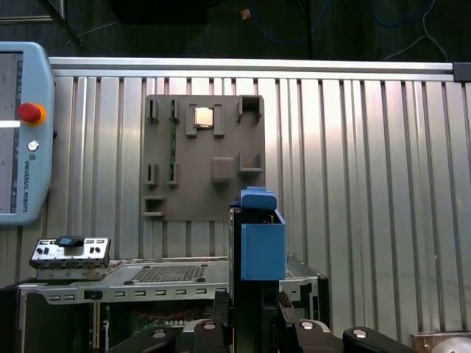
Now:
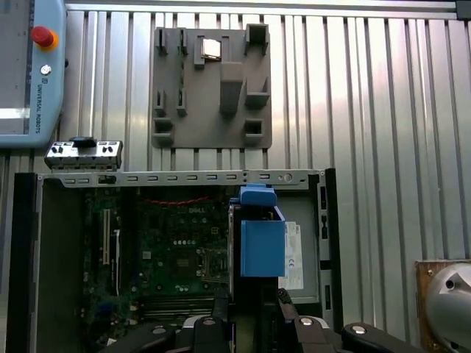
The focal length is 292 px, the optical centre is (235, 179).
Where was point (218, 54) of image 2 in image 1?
[210, 123]
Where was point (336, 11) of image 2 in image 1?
[332, 74]
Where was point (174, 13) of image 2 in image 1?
[166, 78]
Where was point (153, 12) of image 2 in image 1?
[144, 77]
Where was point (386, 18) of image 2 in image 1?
[383, 81]
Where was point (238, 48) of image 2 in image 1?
[230, 115]
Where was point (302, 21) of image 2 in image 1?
[297, 85]
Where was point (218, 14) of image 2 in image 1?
[210, 78]
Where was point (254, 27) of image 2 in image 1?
[247, 98]
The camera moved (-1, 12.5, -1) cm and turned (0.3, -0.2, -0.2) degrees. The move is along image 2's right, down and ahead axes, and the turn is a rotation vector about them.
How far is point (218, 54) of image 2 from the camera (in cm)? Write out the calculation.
In image 1: (210, 123)
Lens distortion: small
Without the rotation = (210, 123) rotated by (-0.3, 0.2, 0.2) degrees = (211, 125)
Parallax in y = 125 - 54 = 71 px
Pixels from centre = 125 - 179 = -54 px
Depth = (focal length * move down - pixels from centre * move ahead) / parallax = (292 * 12.5 - (-54) * (-1)) / 71 = (3650 - 54) / 71 = 3596 / 71 = 50.6 cm
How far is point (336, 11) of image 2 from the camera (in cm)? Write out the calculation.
In image 1: (332, 74)
Lens distortion: small
Without the rotation = (332, 74) rotated by (-0.3, 0.2, 0.2) degrees = (333, 76)
Parallax in y = 76 - 11 = 65 px
Pixels from centre = 76 - 179 = -103 px
Depth = (focal length * move down - pixels from centre * move ahead) / parallax = (292 * 12.5 - (-103) * (-1)) / 65 = (3650 - 103) / 65 = 3547 / 65 = 54.6 cm
